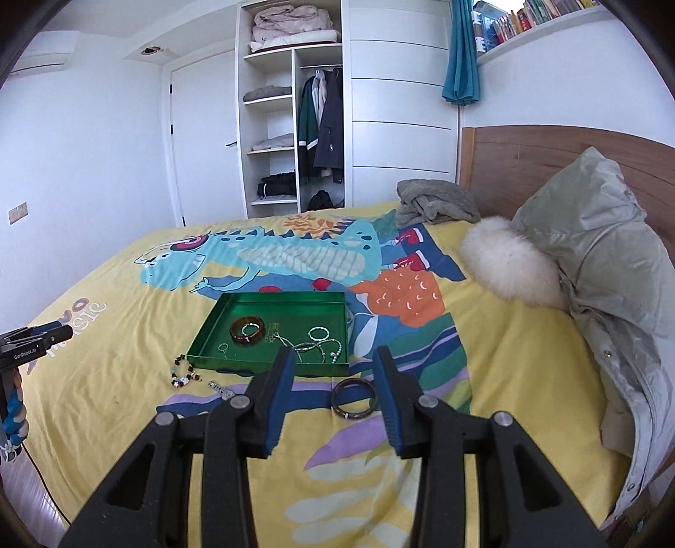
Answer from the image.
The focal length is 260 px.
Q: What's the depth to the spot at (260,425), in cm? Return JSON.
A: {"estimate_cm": 6.9}
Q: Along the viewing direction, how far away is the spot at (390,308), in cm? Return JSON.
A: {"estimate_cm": 54.3}
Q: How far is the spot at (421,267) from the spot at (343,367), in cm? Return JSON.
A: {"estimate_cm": 35.3}
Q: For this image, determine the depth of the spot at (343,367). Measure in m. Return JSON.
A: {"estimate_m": 0.412}
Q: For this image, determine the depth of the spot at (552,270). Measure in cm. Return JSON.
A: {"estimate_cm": 32.6}
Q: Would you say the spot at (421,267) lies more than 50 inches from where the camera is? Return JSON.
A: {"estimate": false}
